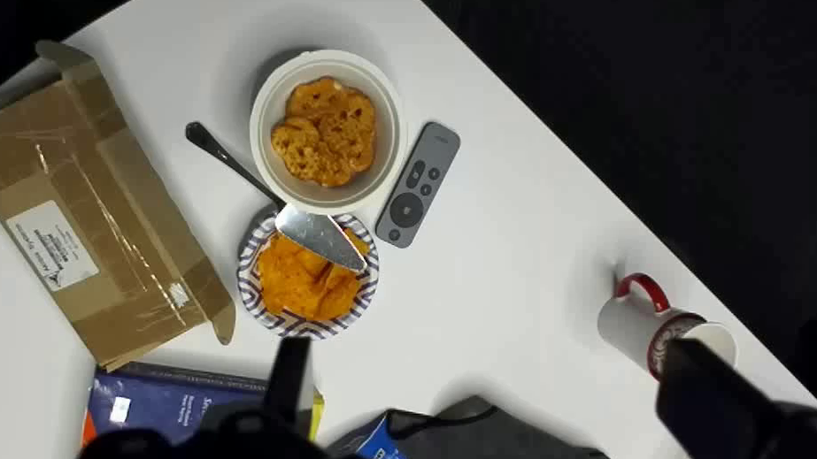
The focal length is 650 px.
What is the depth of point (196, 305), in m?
0.627
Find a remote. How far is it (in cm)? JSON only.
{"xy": [436, 146], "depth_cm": 70.9}
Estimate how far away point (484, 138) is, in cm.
72.4
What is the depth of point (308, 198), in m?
0.651
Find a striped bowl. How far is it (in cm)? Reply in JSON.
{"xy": [287, 323], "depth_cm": 70.9}
